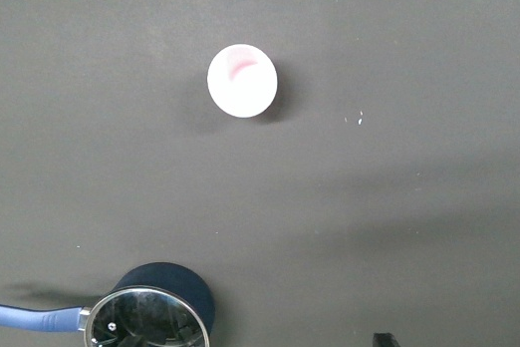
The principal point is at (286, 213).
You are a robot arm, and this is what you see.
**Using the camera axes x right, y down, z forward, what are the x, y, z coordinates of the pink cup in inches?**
(-2.1, -6.3, 18.3)

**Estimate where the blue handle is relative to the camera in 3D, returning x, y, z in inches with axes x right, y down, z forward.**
(-14.3, 5.6, 20.9)

